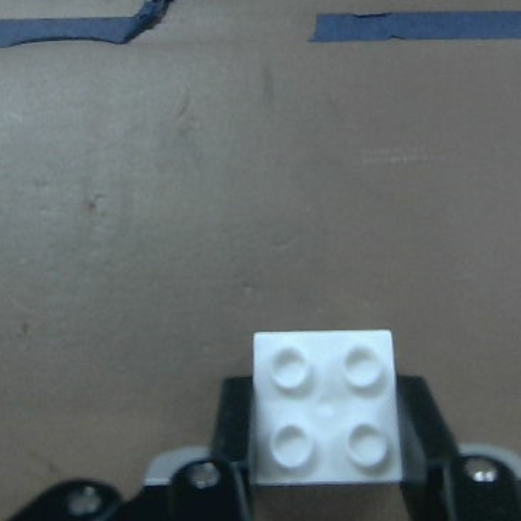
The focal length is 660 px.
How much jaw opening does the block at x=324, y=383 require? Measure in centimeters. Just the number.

3.1

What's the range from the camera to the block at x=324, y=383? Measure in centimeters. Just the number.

14.5

